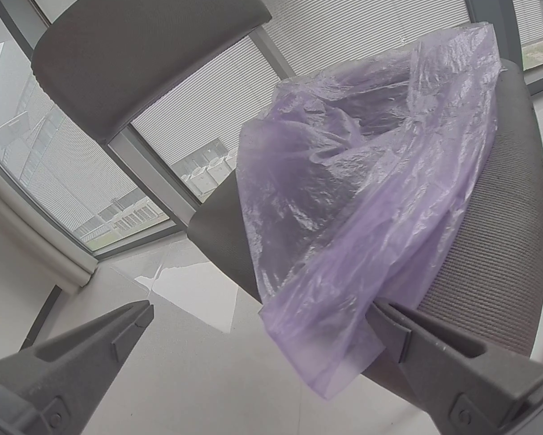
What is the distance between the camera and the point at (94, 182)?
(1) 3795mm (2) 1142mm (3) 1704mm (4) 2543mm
2
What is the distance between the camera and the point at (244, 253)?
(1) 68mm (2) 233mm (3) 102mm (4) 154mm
2
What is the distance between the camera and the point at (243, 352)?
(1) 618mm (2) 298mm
1
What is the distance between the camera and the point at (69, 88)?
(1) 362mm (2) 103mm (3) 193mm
3
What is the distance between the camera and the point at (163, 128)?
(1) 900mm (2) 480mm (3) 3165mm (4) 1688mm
1
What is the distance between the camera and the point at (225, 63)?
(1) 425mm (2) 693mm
2
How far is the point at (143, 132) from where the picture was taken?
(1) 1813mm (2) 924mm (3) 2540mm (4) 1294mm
2
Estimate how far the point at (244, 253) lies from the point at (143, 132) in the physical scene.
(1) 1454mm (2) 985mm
2
